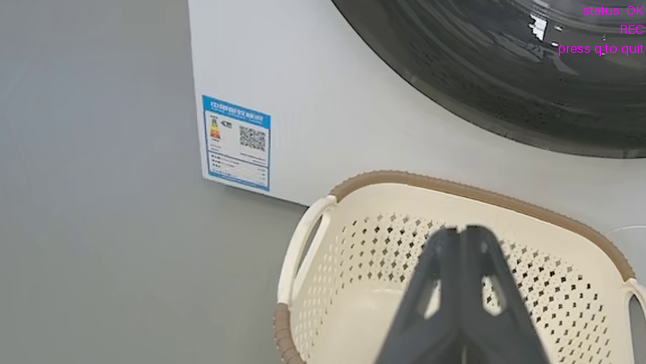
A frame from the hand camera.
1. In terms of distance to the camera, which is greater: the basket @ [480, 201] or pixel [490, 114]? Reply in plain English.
The basket @ [480, 201] is further.
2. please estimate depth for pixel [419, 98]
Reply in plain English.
Estimated at 46.9 cm.
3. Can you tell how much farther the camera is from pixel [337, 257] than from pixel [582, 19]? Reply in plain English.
Just about 13.9 cm.
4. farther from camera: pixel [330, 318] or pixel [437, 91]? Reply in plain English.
Pixel [330, 318] is the farther one.
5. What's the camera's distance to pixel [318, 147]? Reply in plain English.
Approximately 54.7 cm.
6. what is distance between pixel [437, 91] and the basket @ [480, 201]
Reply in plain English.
Just about 12.8 cm.
